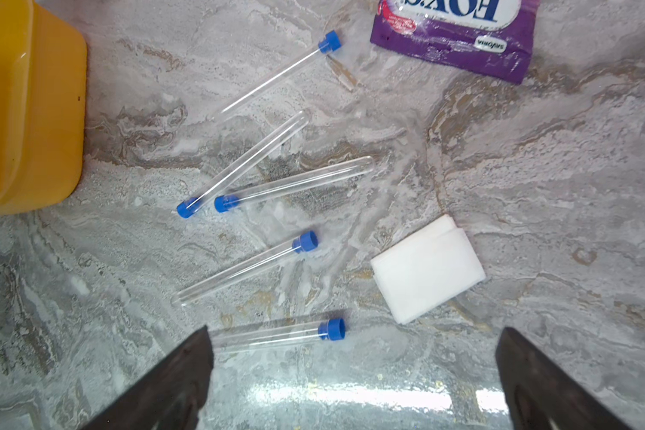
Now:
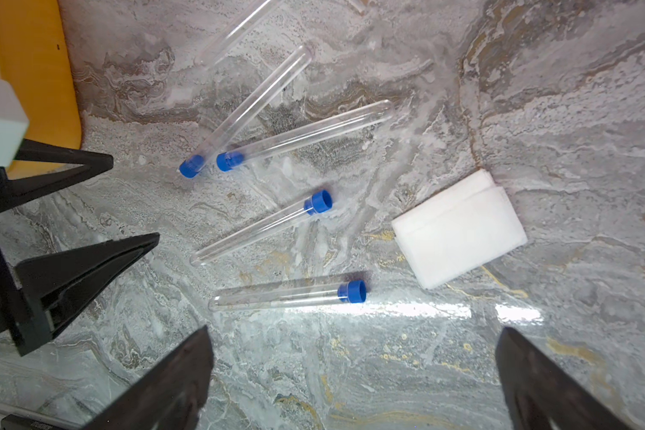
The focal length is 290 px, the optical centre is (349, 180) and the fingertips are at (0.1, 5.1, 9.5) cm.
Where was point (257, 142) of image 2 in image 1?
[254, 187]
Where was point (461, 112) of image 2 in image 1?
[428, 168]
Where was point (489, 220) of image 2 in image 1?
[453, 258]
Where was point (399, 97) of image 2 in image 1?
[379, 155]
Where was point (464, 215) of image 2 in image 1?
[432, 254]
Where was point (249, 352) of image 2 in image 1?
[218, 404]
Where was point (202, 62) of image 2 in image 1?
[212, 119]
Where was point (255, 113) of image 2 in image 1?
[255, 163]
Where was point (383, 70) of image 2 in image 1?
[366, 133]
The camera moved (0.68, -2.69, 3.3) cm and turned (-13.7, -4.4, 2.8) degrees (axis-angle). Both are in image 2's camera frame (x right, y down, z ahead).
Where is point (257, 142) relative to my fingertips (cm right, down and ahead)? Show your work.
In image 1: (254, 187)
Lens distortion: small, but non-square pixels can throw off triangulation
Depth: about 25.0 cm
Right of the camera: about -8.0 cm
Down from the camera: about -3.1 cm
From the fingertips = (right, down, depth) - fingertips = (-8.0, -3.1, 25.0) - (0.1, 5.1, 9.5) = (-8.1, -8.2, 15.5) cm
Between the fingers? no
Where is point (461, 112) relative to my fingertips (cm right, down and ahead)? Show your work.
In image 1: (428, 168)
Lens distortion: small, but non-square pixels can throw off triangulation
Depth: about 20.0 cm
Right of the camera: about 7.7 cm
Down from the camera: about -4.4 cm
From the fingertips = (right, down, depth) - fingertips = (7.7, -4.4, 20.0) - (0.1, 5.1, 9.5) = (7.6, -9.5, 10.5) cm
Between the fingers? no
